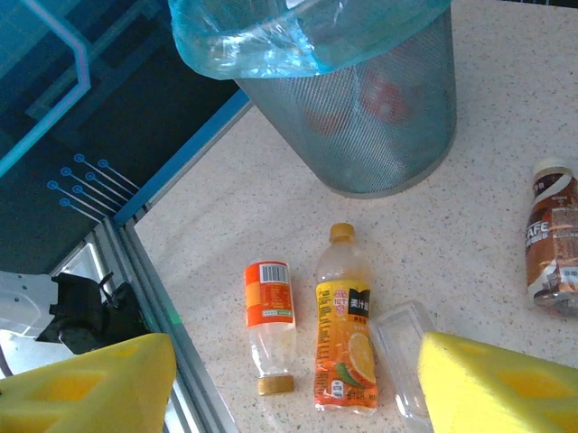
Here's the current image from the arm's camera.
(1) What does the arm have to do, in the gripper's frame, to bring its fingertips to the bin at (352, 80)?
Solution: The bin is 53mm to the right, 45mm up and 272mm forward.
(2) Give the sideways, vertical and forward/back distances from the fingertips to the yellow-orange juice bottle at (344, 385).
Solution: The move is 47mm to the right, 206mm down and 154mm forward.
(3) can u tell if the brown bottle at (553, 223) is left or right of gripper
Solution: Right!
